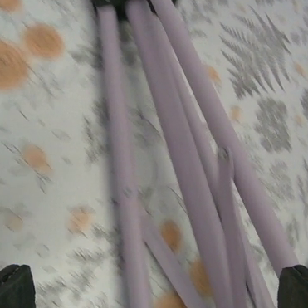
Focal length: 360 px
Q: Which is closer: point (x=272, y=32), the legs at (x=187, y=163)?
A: Should be the legs at (x=187, y=163).
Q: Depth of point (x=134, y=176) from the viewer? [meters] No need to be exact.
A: I'd estimate 0.24 meters.
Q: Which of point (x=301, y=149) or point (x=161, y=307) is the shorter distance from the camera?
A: Point (x=161, y=307) is nearer the lens.
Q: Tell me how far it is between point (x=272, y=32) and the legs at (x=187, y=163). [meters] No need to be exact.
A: Close to 0.29 meters.
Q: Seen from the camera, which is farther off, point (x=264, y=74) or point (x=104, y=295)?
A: Point (x=264, y=74), it's more distant.
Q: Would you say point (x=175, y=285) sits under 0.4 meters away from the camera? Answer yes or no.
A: yes
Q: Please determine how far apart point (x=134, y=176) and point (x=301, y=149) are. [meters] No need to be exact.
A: Roughly 0.22 meters.
